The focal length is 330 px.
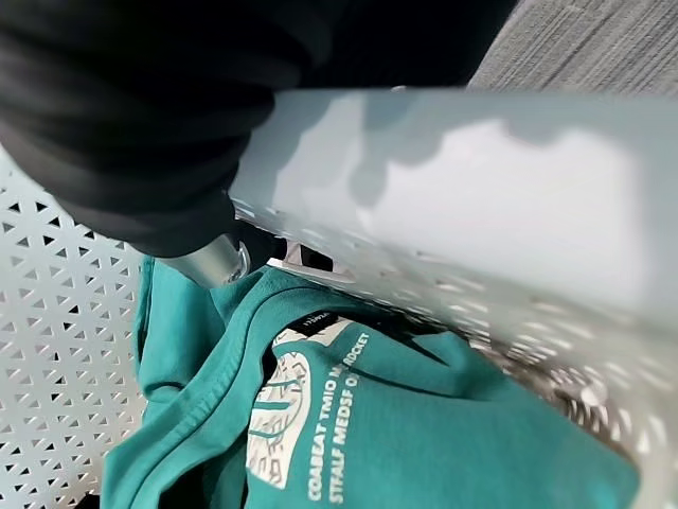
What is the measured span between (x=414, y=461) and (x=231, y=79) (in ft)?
0.33

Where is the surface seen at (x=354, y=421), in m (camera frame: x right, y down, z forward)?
(0.009, 0.044, 0.097)

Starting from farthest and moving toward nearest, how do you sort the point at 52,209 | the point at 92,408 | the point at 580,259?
the point at 92,408
the point at 52,209
the point at 580,259

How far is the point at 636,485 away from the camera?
8.7 centimetres

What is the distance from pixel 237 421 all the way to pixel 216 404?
0.040ft

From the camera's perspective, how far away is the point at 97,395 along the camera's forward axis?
0.20 meters

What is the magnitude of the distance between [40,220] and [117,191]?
0.14 meters

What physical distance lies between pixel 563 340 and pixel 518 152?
0.05m

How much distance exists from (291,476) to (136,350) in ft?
0.49

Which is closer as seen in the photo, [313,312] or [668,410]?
[668,410]

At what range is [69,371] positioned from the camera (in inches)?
7.44

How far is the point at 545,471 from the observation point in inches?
3.57

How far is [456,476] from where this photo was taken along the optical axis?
3.55 inches

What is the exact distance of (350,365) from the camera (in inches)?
4.34

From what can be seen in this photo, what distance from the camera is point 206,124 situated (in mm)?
55

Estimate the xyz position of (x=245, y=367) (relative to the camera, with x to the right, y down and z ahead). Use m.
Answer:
(-0.030, 0.039, 0.131)

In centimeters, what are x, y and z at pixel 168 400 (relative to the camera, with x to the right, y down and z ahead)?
(-6.9, 5.9, 15.0)

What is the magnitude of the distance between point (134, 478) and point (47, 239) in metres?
0.12

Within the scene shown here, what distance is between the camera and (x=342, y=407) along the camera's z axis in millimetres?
99

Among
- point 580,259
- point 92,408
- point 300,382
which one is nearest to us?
point 580,259

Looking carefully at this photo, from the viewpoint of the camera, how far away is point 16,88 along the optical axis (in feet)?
0.14

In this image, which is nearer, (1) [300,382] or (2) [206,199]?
(2) [206,199]
